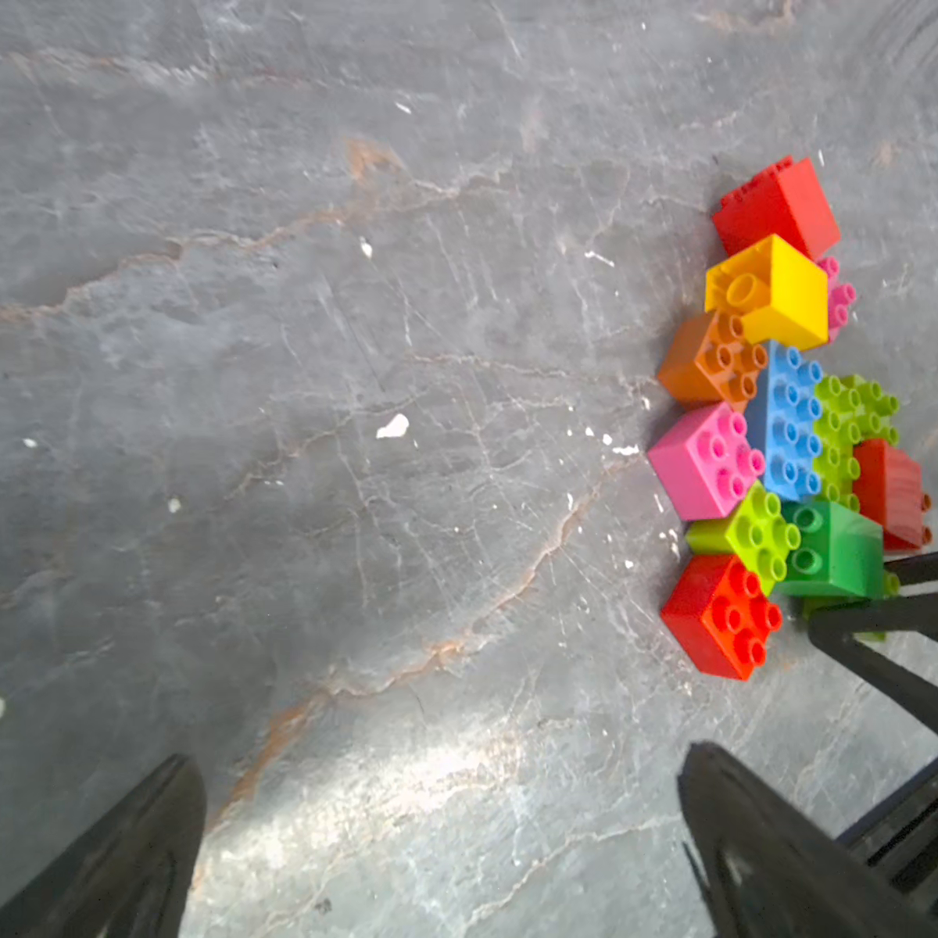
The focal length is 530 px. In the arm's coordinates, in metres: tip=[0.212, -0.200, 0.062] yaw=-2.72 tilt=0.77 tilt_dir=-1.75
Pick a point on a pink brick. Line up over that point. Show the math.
Pink brick: at (708, 467)
Spot straight below the gripper: (334, 695)
Gap right in the picture ≈ 0.138 m
Gap up in the picture ≈ 0.066 m
Picture right, in the arm's axes = (cos(yaw), sin(yaw)) = (cos(-2.72), sin(-2.72)) = (-0.912, -0.409)
Picture up, in the arm's axes = (-sin(yaw), cos(yaw)) = (0.409, -0.912)
Move = gap right * picture right + gap up * picture up = 0.138 * (-0.912, -0.409) + 0.066 * (0.409, -0.912) = (-0.099, -0.117) m
Goal = tip + move = (0.212, -0.200) + (-0.099, -0.117) = (0.113, -0.317) m
Distance to move = sqrt((-0.099)^2 + (-0.117)^2) = 0.153 m
Lined up to begin with (within 0.02 m)? 0.153 >= 0.02, so no
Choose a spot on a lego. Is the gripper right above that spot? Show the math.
Lego: at (718, 613)
Spot straight below the gripper: (334, 695)
Gap right in the picture ≈ 0.137 m
Gap up in the picture ≈ 0.015 m
Picture right, in the arm's axes = (cos(yaw), sin(yaw)) = (cos(-2.72), sin(-2.72)) = (-0.912, -0.409)
Picture up, in the arm's axes = (-sin(yaw), cos(yaw)) = (0.409, -0.912)
Move = gap right * picture right + gap up * picture up = 0.137 * (-0.912, -0.409) + 0.015 * (0.409, -0.912) = (-0.119, -0.070) m
Goal = tip + move = (0.212, -0.200) + (-0.119, -0.070) = (0.093, -0.270) m
Distance to move = sqrt((-0.119)^2 + (-0.070)^2) = 0.138 m
Lined up (within 0.02 m)? 0.138 >= 0.02, so no
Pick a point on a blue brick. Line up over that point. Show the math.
Blue brick: at (781, 408)
Spot straight below the gripper: (334, 695)
Gap right in the picture ≈ 0.184 m
Gap up in the picture ≈ 0.092 m
Picture right, in the arm's axes = (cos(yaw), sin(yaw)) = (cos(-2.72), sin(-2.72)) = (-0.912, -0.409)
Picture up, in the arm's axes = (-sin(yaw), cos(yaw)) = (0.409, -0.912)
Move = gap right * picture right + gap up * picture up = 0.184 * (-0.912, -0.409) + 0.092 * (0.409, -0.912) = (-0.130, -0.159) m
Goal = tip + move = (0.212, -0.200) + (-0.130, -0.159) = (0.082, -0.359) m
Distance to move = sqrt((-0.130)^2 + (-0.159)^2) = 0.205 m
Lined up to begin with (within 0.02 m)? 0.205 >= 0.02, so no
